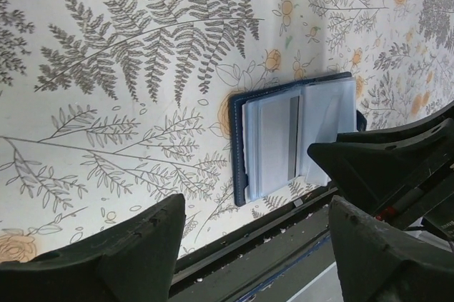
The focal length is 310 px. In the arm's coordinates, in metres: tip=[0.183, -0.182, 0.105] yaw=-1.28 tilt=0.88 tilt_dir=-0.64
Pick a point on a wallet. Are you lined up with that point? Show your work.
Wallet: at (287, 116)
Spot straight below the gripper: (158, 150)
Offset right in the image: about 0.120 m
Offset up in the image: about 0.006 m
Image right, in the arm's axes = (cos(yaw), sin(yaw)) = (cos(-1.28), sin(-1.28)) = (0.287, -0.958)
Image up, in the arm's axes = (-sin(yaw), cos(yaw)) = (0.958, 0.287)
Move = offset right * image right + offset up * image up = 0.120 * (0.287, -0.958) + 0.006 * (0.958, 0.287) = (0.040, -0.113) m
Goal = tip + move = (0.183, -0.182) + (0.040, -0.113) = (0.223, -0.295) m
Distance to move = sqrt(0.040^2 + (-0.113)^2) = 0.120 m
Lined up (within 0.02 m)? 0.120 >= 0.02, so no
